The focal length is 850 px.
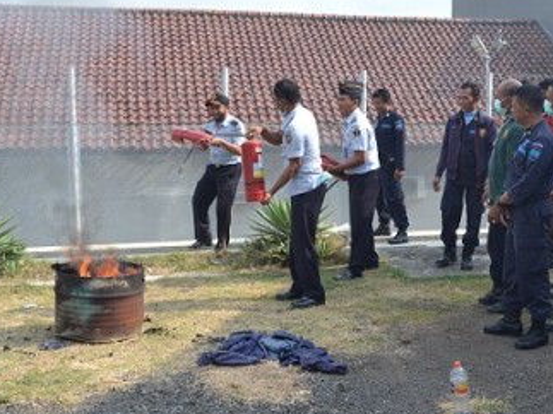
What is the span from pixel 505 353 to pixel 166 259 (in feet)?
16.5

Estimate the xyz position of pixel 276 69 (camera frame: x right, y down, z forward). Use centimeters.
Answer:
(1, -331, 2057)

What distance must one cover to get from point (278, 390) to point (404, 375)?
2.82 feet

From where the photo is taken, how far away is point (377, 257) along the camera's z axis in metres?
9.23

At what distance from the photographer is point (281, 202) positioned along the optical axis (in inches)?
389

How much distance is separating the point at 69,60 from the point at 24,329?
11.9 meters

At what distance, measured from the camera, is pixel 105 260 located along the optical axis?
21.8 feet

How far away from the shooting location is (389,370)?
18.2 feet

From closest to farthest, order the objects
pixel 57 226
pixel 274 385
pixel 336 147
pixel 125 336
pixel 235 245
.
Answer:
pixel 274 385 → pixel 125 336 → pixel 235 245 → pixel 57 226 → pixel 336 147

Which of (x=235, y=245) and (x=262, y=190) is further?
(x=235, y=245)

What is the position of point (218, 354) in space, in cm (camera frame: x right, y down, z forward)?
(-39, 100, 579)

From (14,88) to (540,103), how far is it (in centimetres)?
1386

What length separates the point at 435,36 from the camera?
22.8m

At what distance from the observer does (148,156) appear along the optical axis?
52.5ft

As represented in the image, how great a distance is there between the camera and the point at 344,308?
731cm

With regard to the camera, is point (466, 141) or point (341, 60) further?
point (341, 60)

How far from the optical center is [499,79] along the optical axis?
19916 mm

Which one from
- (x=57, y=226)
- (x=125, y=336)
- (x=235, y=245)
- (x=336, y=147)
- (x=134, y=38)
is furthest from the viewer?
(x=134, y=38)

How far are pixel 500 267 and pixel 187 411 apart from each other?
11.1 feet

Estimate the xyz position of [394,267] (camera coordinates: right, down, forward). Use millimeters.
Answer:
(1266, 652, 9044)

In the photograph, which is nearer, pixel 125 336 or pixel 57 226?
pixel 125 336

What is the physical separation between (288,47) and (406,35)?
3.50 metres

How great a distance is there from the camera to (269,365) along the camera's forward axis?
5.66m
